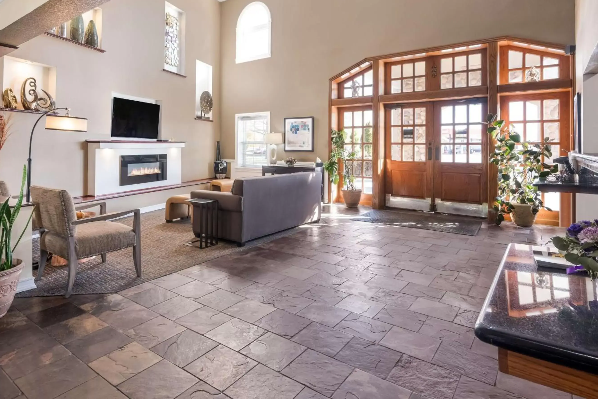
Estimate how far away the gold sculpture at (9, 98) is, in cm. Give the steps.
Opposite edges: (7, 87), (11, 108)
Real size ~ 28.9 cm
Size in pixels = sqrt((11 - 7)**2 + (108 - 87)**2) = 21 px
Focal length ~ 360 px
Depth = focal length * real size / size in pixels = 360 * 28.9 / 21 = 495.4 cm
